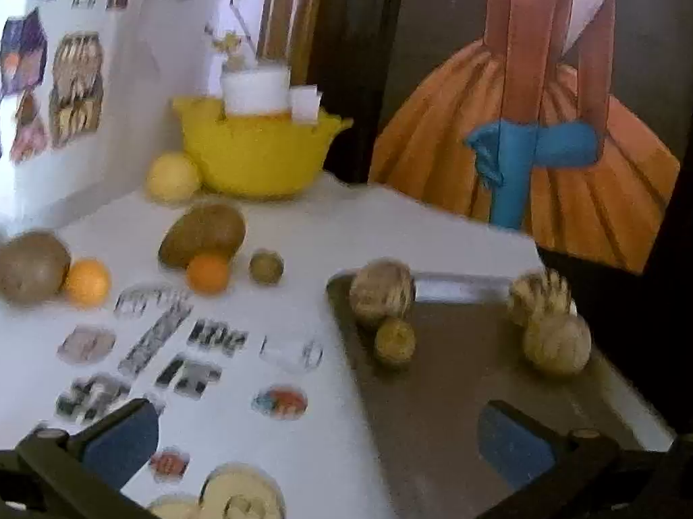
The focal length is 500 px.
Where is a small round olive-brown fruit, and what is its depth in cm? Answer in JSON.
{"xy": [393, 346], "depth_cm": 32.0}
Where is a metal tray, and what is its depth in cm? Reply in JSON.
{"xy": [468, 361], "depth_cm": 34.6}
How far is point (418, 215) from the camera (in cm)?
64.1
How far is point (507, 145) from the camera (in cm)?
84.4
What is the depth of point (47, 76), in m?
0.35
